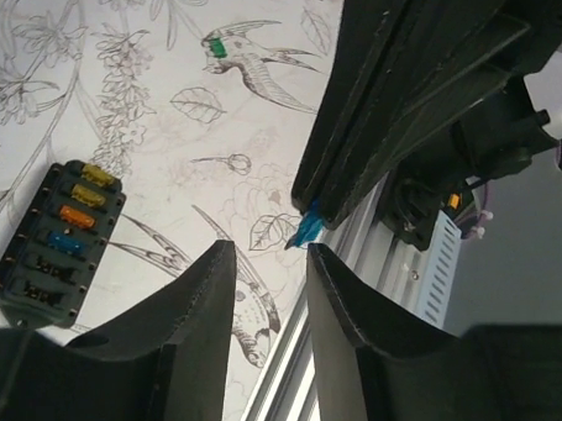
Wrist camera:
| distance camera to the surface at column 441, row 32 | 10.6 centimeters |
| the surface at column 161, row 309 observed depth | 9.1 centimeters |
| farther from viewpoint the surface at column 381, row 266 vs the surface at column 508, row 231 | The surface at column 508, row 231 |
| dist the surface at column 274, row 287 to the surface at column 178, row 169 | 11.9 centimeters |
| which nearer the surface at column 274, row 287 vs the surface at column 436, row 337 | The surface at column 436, row 337 |
| the surface at column 508, row 231 to the surface at column 381, row 266 dist | 23.8 centimeters |
